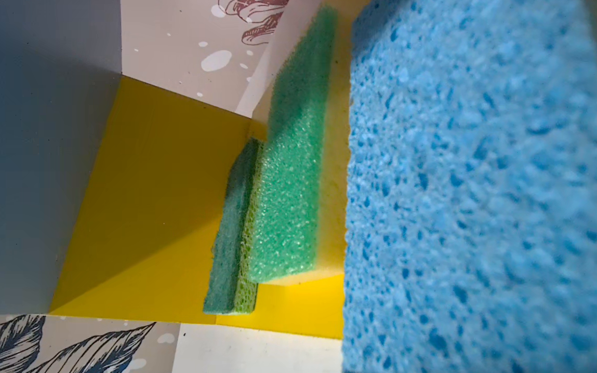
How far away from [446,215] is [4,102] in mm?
160

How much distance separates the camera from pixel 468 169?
2.63 inches

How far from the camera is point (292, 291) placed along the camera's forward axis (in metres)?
0.179

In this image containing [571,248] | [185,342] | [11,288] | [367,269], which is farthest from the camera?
[185,342]

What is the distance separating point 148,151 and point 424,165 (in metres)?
0.300

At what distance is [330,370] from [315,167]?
0.277ft

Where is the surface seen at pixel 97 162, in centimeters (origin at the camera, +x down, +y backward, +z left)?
(-1.8, -31.7, 16.0)

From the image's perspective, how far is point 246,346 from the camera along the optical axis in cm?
26.9

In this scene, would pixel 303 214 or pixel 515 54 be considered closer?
pixel 515 54

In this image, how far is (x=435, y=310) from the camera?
67 mm

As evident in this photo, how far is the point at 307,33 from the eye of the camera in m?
0.179

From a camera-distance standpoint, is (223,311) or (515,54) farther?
(223,311)

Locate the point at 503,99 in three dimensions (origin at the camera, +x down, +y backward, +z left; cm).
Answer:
(-1.6, -6.3, -4.0)

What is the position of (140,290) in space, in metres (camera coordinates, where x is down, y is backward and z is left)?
(0.079, -0.306, 0.125)

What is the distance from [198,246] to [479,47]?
11.68 inches

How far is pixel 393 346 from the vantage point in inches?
2.97

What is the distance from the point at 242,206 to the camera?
0.247m

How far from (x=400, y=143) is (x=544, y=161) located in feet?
0.129

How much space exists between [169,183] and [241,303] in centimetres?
14.7

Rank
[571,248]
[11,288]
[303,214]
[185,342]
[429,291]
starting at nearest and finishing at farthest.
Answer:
[571,248] < [429,291] < [303,214] < [11,288] < [185,342]

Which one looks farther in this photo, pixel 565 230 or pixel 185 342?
pixel 185 342

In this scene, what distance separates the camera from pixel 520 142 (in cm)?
5.7

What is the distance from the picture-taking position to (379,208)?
0.091 metres
